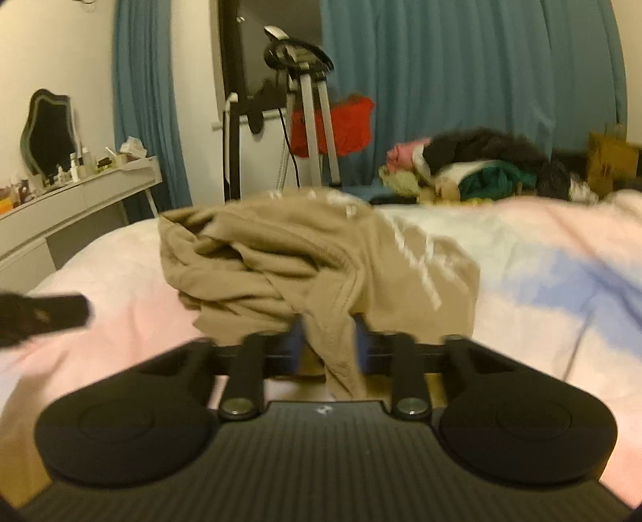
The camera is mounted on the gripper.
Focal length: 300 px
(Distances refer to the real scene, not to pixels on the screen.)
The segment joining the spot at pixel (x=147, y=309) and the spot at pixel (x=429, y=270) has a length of 25 centimetres.
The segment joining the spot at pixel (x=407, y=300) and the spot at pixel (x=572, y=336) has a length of 15 centimetres.
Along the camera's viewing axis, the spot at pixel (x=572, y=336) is 16 centimetres out.
